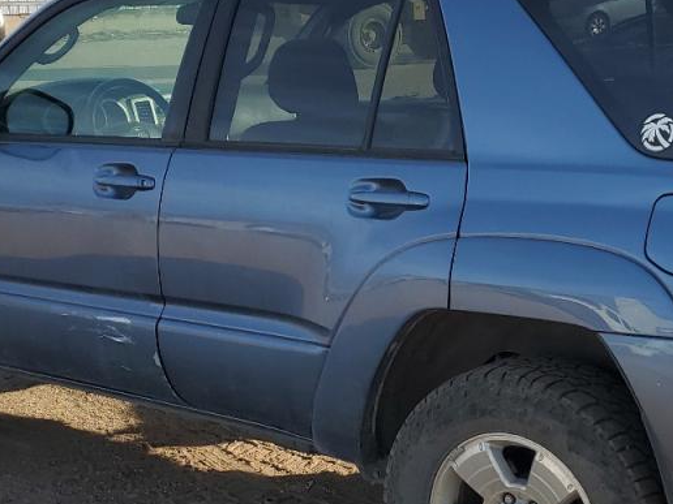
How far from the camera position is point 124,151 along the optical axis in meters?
4.29

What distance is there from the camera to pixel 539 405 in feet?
10.7

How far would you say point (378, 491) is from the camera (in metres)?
4.83

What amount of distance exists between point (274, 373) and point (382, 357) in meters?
0.42

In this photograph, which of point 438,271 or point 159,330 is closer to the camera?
point 438,271

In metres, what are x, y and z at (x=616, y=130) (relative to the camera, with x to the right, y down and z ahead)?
(0.68, -0.30, 3.17)

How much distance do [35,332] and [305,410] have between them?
1.16m

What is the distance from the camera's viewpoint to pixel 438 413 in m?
3.47

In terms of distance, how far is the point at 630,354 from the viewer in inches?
121

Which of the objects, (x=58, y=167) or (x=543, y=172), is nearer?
(x=543, y=172)

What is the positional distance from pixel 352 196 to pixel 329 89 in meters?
0.39

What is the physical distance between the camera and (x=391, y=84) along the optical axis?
12.1ft

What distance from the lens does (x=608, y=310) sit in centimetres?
308

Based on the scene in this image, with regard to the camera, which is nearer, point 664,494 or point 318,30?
point 664,494

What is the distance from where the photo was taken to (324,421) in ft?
12.4

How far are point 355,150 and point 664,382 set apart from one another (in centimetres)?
115

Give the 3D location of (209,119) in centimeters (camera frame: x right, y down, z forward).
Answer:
(-38, -40, 410)

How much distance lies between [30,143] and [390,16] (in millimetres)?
1500

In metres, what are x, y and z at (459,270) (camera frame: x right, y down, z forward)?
(0.31, 0.05, 3.36)

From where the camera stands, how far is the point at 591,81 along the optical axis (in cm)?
326

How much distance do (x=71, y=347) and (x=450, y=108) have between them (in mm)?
1652
